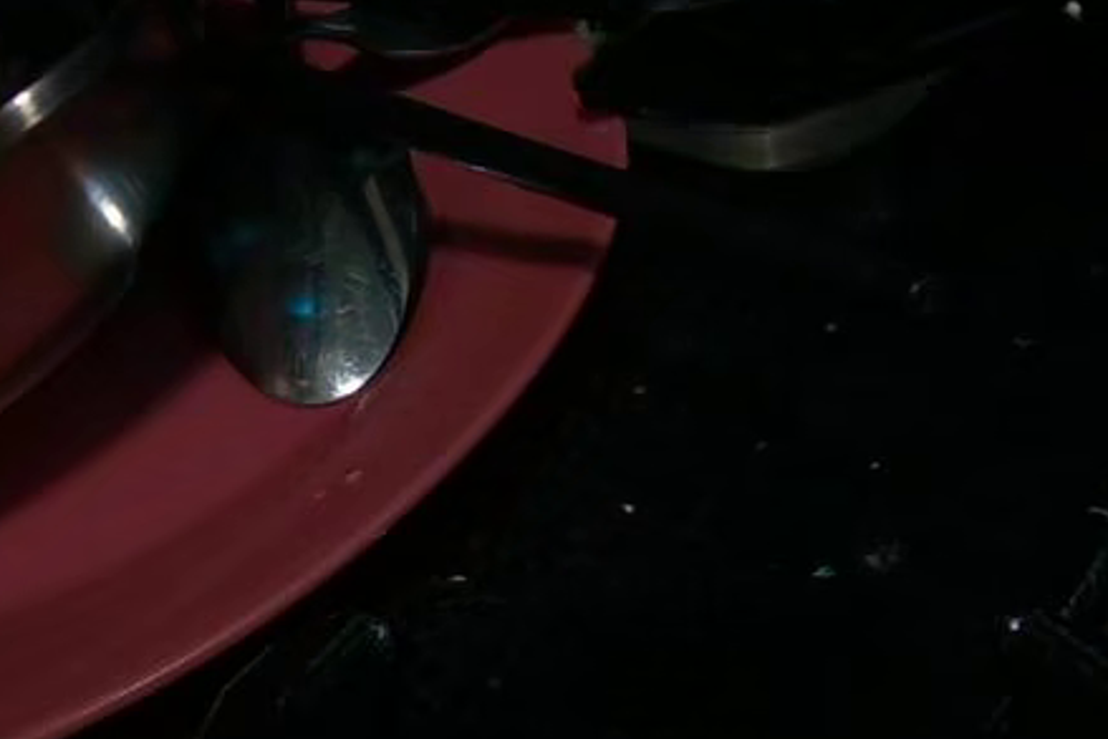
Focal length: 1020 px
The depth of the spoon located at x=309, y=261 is 0.16 m.
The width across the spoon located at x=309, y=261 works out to 0.04 m.
